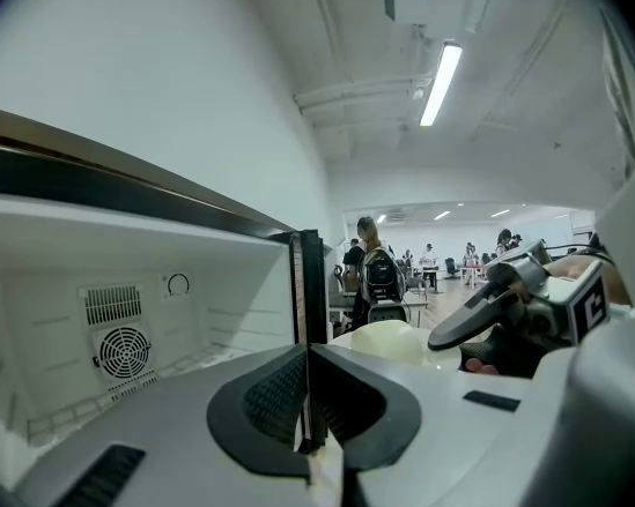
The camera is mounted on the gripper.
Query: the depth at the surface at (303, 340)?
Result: I'd estimate 288 mm.
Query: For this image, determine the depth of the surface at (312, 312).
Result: Looks like 287 mm.
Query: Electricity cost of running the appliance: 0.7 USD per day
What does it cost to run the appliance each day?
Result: 0.7 USD
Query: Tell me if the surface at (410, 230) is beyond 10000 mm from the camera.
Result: no
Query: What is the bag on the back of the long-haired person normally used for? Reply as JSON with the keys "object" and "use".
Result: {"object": "backpack", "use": "carrying personal belongings on the back"}
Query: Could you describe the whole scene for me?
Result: A dark-tipped gripper is in front of an open white compartment with vents on its back wall, and a second gripper-like device is on the right near a pale, rounded object. Behind them is a bright white room with strip lights on the ceiling. Several people are in the background, including one with long hair wearing a backpack.
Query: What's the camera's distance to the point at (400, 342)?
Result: About 152 mm from the camera.
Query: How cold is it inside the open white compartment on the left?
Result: I can't tell its temperature from a photo.
